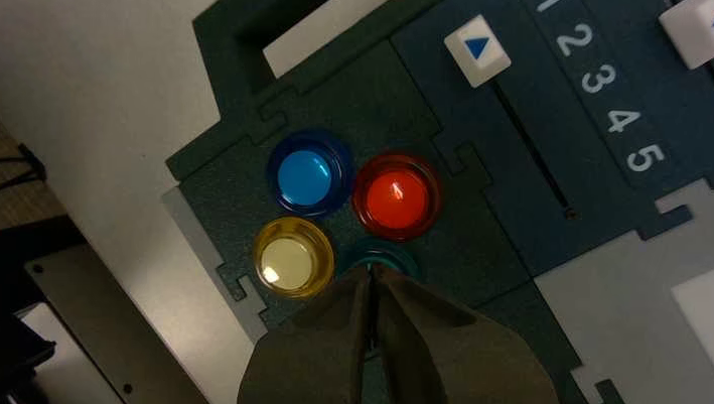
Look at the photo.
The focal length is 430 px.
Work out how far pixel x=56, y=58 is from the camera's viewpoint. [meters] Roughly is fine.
About 0.27 m
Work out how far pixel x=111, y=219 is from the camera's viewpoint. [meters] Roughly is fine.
About 0.28 m
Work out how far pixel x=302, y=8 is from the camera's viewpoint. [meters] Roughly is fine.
About 0.16 m
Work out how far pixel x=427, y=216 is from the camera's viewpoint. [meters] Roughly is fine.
About 0.15 m
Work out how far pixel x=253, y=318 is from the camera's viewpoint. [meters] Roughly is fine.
About 0.17 m
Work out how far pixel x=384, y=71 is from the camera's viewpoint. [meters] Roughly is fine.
About 0.15 m
